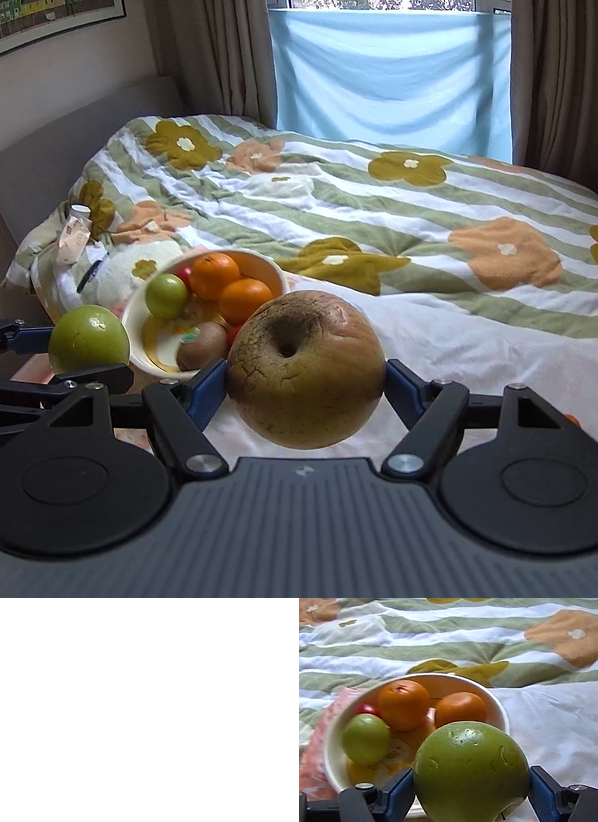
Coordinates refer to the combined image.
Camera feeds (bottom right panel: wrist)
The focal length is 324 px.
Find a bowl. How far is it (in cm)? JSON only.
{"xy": [500, 709], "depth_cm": 34.8}
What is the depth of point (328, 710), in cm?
40.2
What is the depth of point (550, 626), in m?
0.912
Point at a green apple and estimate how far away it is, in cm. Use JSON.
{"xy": [471, 778], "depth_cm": 12.2}
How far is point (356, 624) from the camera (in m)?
0.980
